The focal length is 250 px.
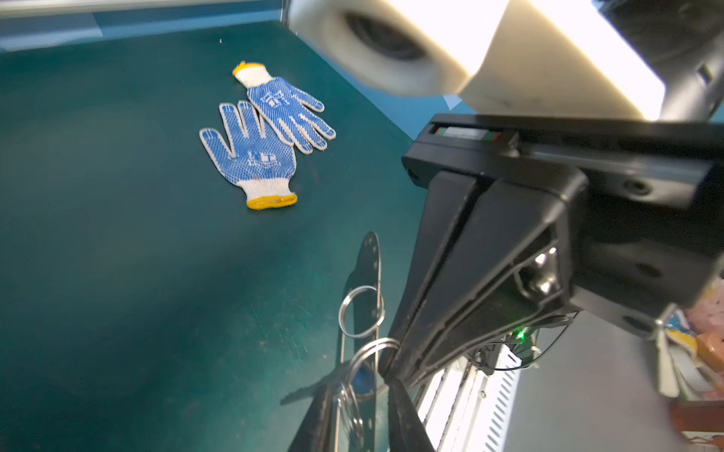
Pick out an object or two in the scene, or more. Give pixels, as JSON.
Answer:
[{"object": "keyring", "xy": [342, 314]}]

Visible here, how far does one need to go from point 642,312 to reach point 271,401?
1.007ft

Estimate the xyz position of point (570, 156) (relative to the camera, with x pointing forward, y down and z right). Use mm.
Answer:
(76, -27, 64)

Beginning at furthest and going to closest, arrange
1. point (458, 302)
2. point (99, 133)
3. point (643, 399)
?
1. point (643, 399)
2. point (99, 133)
3. point (458, 302)

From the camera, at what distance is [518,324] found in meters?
0.105

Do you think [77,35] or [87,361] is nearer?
[87,361]

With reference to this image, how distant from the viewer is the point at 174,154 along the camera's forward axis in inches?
14.51

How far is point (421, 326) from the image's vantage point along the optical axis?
0.092 meters

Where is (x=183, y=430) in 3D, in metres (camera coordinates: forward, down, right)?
(0.247, 0.162, -0.169)

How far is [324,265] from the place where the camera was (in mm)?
380

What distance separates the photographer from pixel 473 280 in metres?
0.083

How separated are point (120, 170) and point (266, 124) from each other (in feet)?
0.720

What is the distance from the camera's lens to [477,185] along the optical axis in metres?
0.090

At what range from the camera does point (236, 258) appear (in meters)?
0.337

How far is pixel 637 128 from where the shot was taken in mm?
64

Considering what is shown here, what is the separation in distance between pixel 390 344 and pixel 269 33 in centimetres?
73.7

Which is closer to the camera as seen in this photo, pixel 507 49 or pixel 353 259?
pixel 507 49

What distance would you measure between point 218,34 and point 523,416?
856 millimetres
